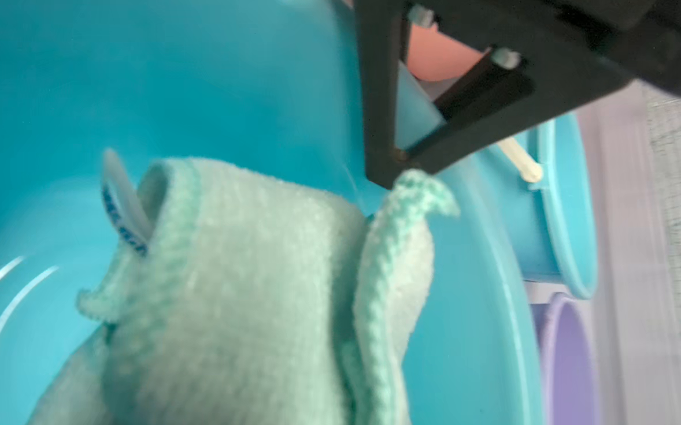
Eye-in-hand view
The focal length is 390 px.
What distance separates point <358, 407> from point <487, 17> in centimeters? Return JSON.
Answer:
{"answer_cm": 7.6}
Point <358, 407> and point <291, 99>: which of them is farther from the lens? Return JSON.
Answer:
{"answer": "point <291, 99>"}
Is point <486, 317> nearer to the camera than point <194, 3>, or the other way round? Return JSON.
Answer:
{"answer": "point <194, 3>"}
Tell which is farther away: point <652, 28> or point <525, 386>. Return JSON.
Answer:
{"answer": "point <525, 386>"}
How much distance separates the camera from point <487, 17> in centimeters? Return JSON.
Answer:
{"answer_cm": 8.1}
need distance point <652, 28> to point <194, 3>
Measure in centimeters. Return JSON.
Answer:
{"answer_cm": 10.6}
